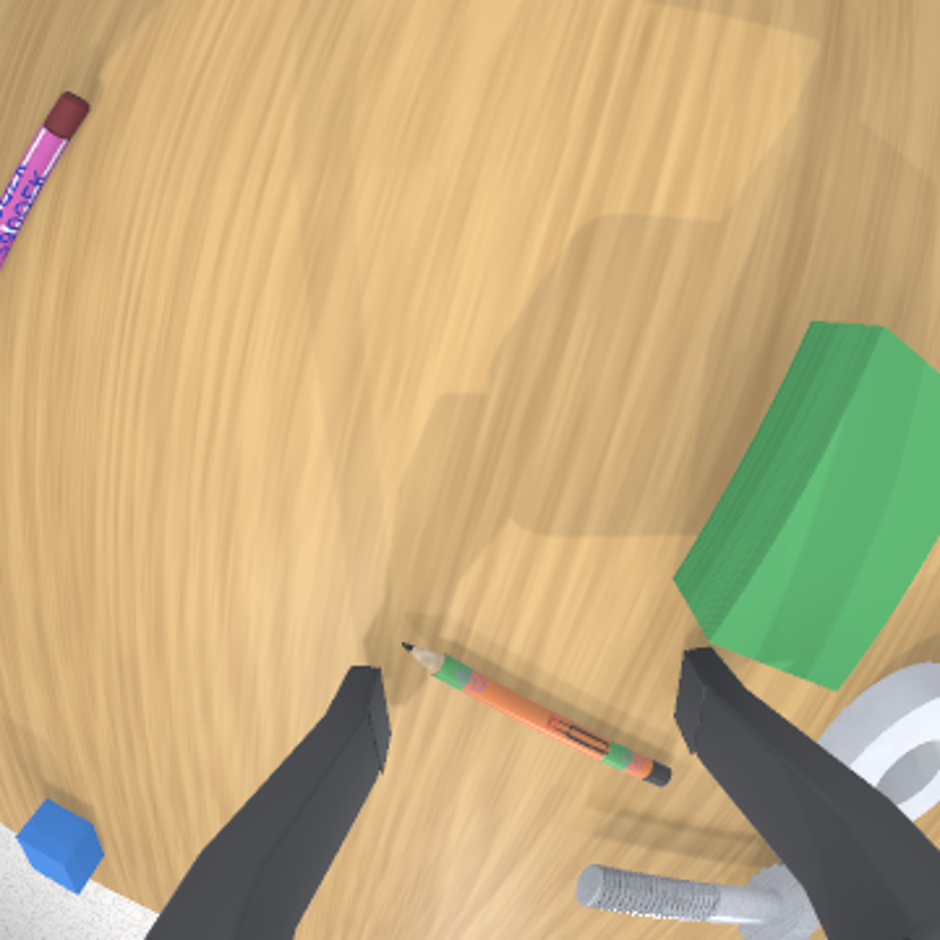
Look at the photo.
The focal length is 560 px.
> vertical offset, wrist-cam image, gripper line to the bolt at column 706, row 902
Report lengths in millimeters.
down by 88
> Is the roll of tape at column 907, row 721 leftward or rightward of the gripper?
right
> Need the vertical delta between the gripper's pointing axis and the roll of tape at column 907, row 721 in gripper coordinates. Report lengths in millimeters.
down by 13
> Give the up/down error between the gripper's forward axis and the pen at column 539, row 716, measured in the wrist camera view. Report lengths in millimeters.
down by 6
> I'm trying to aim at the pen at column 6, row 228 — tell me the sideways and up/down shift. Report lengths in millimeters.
left by 150; up by 134
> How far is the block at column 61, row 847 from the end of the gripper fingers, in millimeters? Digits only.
238
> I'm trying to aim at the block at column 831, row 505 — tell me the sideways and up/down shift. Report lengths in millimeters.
right by 56; up by 63
